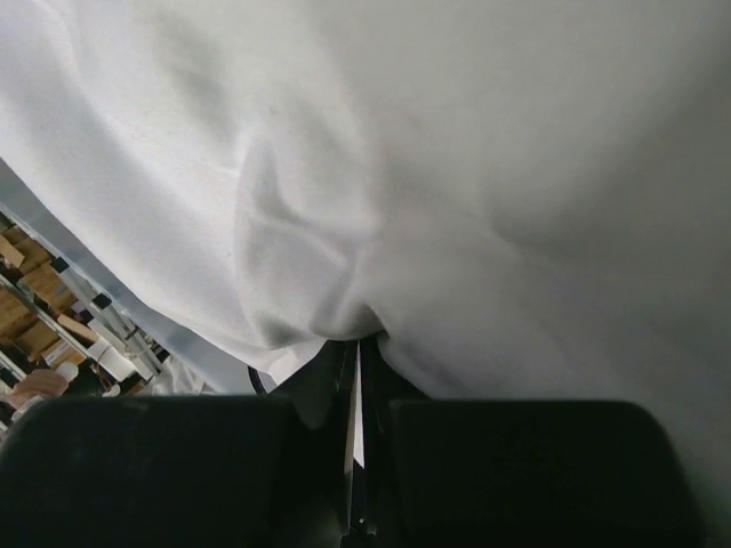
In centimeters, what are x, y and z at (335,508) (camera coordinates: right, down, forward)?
(-0.5, 3.7, 6.9)

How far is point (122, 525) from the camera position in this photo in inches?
1.14

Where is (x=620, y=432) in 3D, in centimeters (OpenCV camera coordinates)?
(1.9, 1.2, 3.3)

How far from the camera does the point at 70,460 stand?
3.1cm

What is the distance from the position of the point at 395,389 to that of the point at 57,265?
3.183 ft

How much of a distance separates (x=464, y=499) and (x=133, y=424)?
0.025 meters

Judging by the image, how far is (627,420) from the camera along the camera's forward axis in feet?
0.111

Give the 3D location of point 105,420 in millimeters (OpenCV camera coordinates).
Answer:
(-20, 11, 33)

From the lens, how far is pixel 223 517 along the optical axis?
0.029 meters

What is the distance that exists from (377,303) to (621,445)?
0.276ft

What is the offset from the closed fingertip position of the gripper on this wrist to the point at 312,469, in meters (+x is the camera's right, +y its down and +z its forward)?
(-0.003, 0.005, -0.098)

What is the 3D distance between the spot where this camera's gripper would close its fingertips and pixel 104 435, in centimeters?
11.8

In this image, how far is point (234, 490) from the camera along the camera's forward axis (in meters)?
0.030

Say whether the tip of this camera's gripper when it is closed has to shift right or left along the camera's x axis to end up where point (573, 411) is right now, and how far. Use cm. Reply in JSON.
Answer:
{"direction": "right", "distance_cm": 1.9}

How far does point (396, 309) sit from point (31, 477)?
0.088 metres

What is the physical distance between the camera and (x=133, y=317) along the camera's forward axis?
0.834m

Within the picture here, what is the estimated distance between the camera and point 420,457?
32mm

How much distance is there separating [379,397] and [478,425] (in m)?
0.050

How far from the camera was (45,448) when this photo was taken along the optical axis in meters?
0.032

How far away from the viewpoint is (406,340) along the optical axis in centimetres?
11.6
